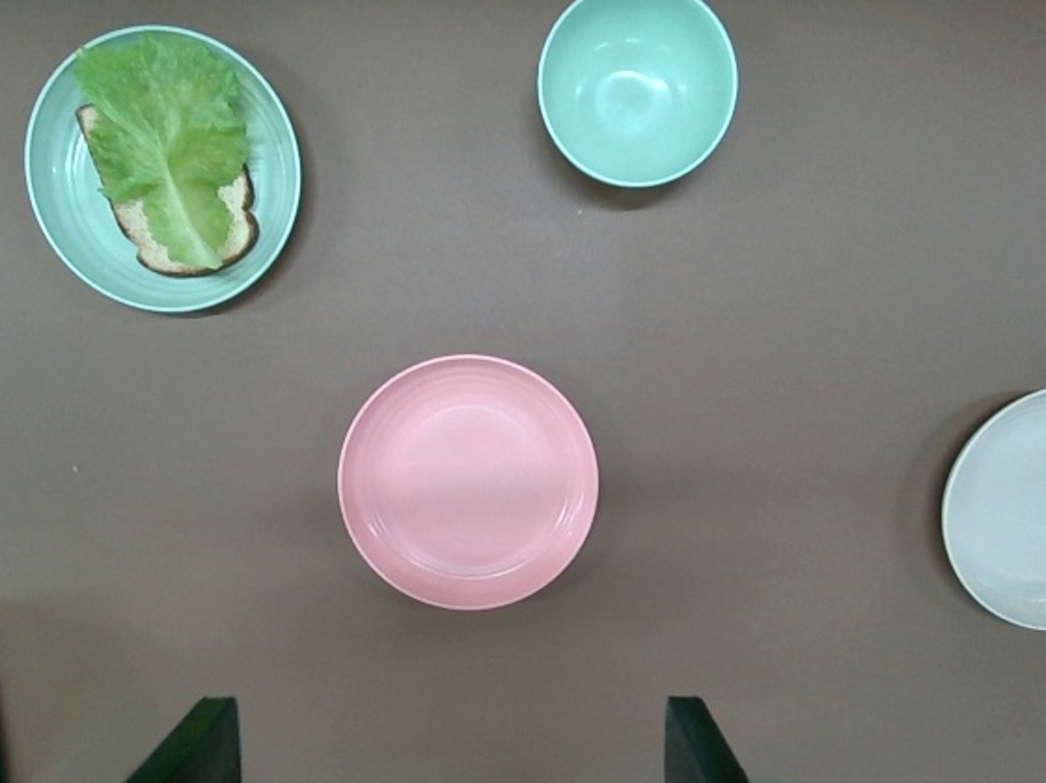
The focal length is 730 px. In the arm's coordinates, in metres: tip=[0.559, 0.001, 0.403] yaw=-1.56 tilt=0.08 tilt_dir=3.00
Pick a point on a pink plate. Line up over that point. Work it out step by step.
Pink plate: pixel (468, 480)
Spot straight below the gripper: (493, 433)
Gap right in the image ≈ -0.020 m
Gap up in the image ≈ -0.038 m
Image right, in the arm's axes = (cos(yaw), sin(yaw)) = (cos(-1.56), sin(-1.56)) = (0.011, -1.000)
Image up, in the arm's axes = (-sin(yaw), cos(yaw)) = (1.000, 0.011)
Move = gap right × image right + gap up × image up = -0.020 × (0.011, -1.000) + (-0.038) × (1.000, 0.011) = (-0.038, 0.020) m
Goal = tip + move = (0.559, 0.001) + (-0.038, 0.020) = (0.521, 0.021) m
Distance to move = √((-0.038)² + 0.020²) = 0.043 m
Lined up before the move (within 0.02 m)? 0.043 ≥ 0.02, so no
